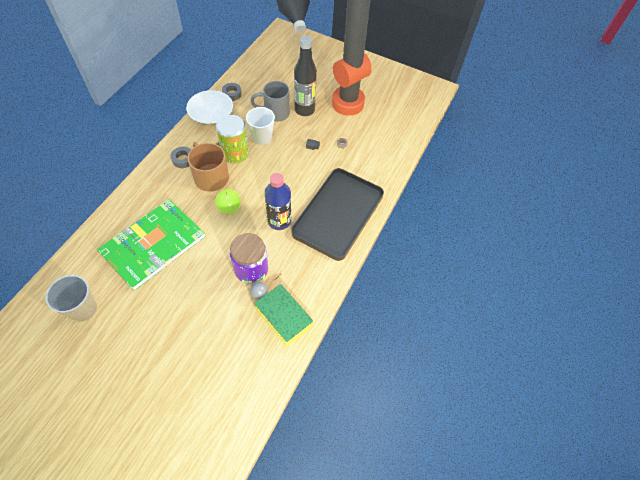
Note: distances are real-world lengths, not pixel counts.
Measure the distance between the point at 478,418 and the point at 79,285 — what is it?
1367 millimetres

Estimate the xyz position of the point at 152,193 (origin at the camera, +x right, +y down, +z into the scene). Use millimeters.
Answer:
(-424, -118, 1215)

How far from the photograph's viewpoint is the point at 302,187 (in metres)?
1.244

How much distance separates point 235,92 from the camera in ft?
4.538

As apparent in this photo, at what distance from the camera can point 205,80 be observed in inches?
98.38

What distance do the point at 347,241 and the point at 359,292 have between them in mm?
789

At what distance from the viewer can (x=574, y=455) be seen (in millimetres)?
1641

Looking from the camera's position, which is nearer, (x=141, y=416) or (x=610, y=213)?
(x=141, y=416)

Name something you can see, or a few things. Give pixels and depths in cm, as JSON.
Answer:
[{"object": "book", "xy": [151, 244], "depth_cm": 112.3}]

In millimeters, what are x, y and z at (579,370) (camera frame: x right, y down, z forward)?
(968, 487, 1792)

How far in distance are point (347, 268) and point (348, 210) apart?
0.163 metres

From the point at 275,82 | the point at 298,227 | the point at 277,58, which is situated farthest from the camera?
the point at 277,58

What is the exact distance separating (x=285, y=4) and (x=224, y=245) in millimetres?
669

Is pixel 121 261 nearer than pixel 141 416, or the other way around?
pixel 141 416

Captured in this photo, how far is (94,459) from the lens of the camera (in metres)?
0.902

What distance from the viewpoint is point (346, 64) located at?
1.249m

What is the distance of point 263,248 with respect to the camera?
3.377ft

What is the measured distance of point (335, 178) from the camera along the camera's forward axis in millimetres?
1259
